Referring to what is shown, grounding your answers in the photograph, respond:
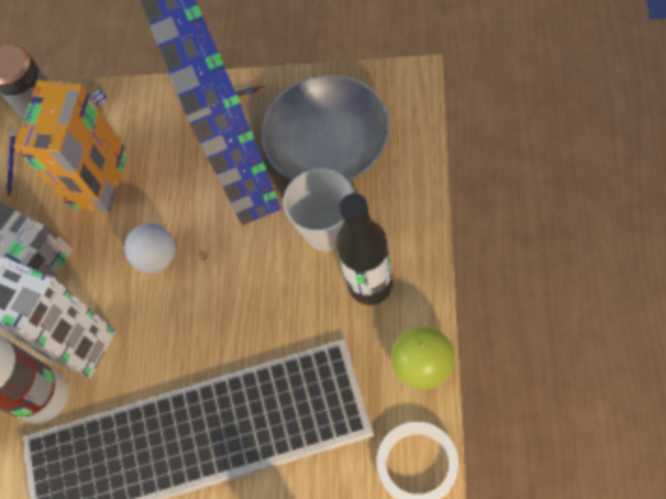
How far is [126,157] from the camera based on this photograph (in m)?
1.222

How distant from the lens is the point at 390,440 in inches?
38.81

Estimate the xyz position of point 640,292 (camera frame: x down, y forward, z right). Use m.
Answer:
(0.102, 1.933, 0.722)

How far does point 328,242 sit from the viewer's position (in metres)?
1.083

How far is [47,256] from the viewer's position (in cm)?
112.5

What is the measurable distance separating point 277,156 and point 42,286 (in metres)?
0.386

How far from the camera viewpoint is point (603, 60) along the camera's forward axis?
2.201m

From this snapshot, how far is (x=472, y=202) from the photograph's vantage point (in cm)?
207.8

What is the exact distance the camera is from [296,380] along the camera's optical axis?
1037 mm

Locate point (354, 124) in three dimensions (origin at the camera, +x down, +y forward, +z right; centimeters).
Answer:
(-17.9, 119.5, 3.1)

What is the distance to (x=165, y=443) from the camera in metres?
1.027

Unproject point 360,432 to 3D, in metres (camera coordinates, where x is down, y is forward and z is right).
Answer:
(0.225, 1.004, 0.034)

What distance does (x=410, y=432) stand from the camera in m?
0.997
